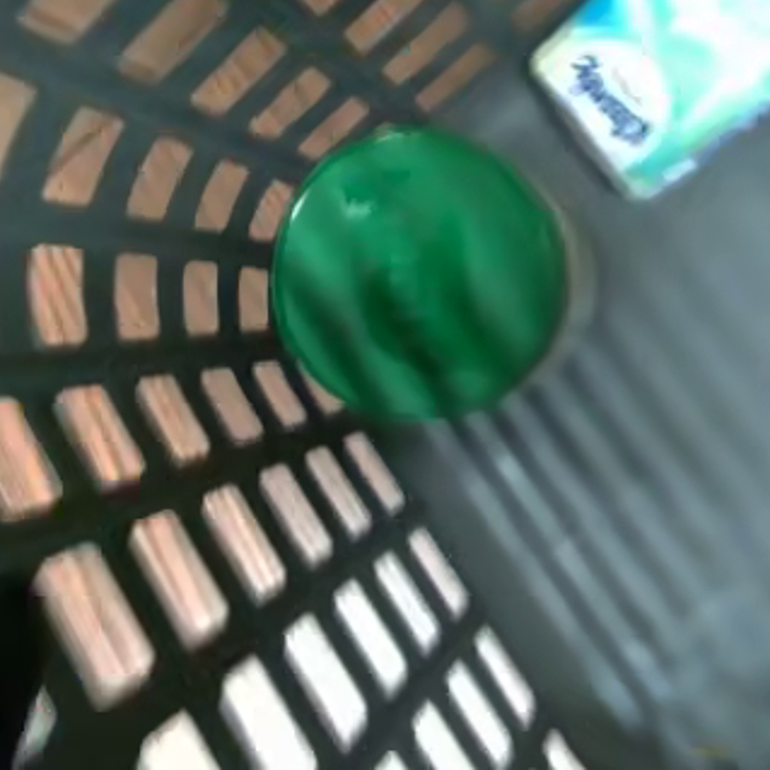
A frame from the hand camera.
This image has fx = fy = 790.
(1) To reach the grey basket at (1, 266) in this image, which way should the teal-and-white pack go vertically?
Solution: down
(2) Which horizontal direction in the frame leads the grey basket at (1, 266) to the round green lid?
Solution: right
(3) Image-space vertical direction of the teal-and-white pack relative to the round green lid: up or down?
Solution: up
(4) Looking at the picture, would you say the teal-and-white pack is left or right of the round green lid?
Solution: right
